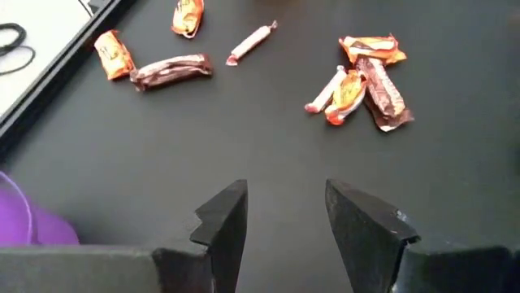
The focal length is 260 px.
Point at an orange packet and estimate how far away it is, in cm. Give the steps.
Pixel: (118, 65)
Opposite edges: (100, 60), (126, 49)
Span in pixels = √((126 − 100)² + (60 − 49)²) = 28 px
Physical span ≈ 3.5 cm
Depth = focal length × physical span / span in pixels = 260 × 3.5 / 28 = 32.5 cm
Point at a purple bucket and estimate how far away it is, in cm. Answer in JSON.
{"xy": [31, 227], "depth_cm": 17.8}
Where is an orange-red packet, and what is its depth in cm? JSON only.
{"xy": [378, 47], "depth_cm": 32.2}
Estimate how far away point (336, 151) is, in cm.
28.6
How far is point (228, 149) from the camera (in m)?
0.292
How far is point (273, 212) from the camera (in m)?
0.261
